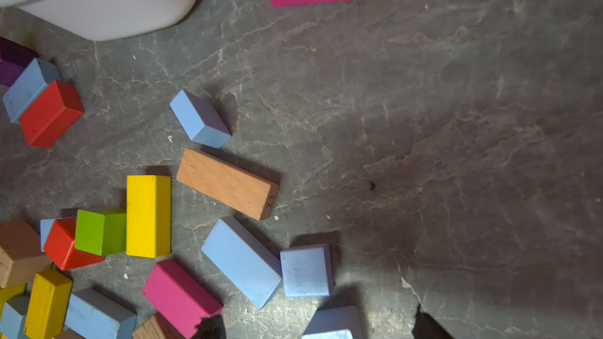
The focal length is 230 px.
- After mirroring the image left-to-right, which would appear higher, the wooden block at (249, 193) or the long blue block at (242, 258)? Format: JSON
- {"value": "the wooden block"}
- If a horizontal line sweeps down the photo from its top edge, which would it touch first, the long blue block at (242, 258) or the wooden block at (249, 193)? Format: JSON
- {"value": "the wooden block"}
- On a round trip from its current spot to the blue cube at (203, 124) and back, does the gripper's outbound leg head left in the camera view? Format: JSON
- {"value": "yes"}
